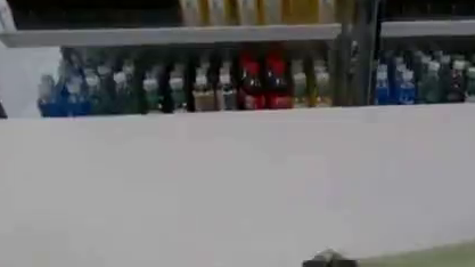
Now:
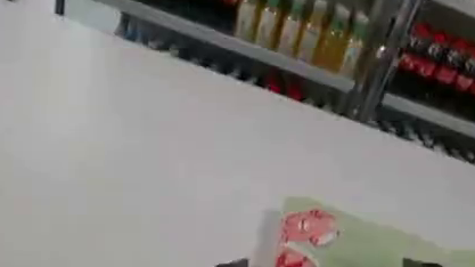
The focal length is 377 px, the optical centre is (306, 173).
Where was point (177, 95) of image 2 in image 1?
[116, 200]
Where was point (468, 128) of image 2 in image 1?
out of view
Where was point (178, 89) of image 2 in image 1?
[117, 184]
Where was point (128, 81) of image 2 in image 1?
[35, 212]
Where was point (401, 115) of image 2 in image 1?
[406, 39]
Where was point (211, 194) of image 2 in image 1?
out of view
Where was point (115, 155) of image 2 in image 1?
out of view
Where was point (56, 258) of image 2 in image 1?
out of view
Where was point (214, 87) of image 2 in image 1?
[170, 148]
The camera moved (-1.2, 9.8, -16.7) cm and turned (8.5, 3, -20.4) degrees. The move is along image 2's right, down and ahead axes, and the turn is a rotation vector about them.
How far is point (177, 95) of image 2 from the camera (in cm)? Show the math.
Match in image 1: (116, 200)
Lens distortion: small
With the camera's turn undone = (116, 200) rotated by (-8.5, -3, 20.4) degrees = (82, 183)
Parallax in x = 82 − 177 = -95 px
Pixels from centre = 82 − 306 = -224 px
Depth = (focal length × move right − pixels from centre × move ahead) ÷ parallax = (377 × (-1.2) − (-224) × (-16.7)) ÷ (-95) = (-452.4 − 3740.8) ÷ (-95) = -4193.2 ÷ (-95) = 44.1 cm
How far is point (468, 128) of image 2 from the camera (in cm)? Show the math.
Match in image 1: out of view, so can't triangulate
Estimated depth ≈ 134.8 cm
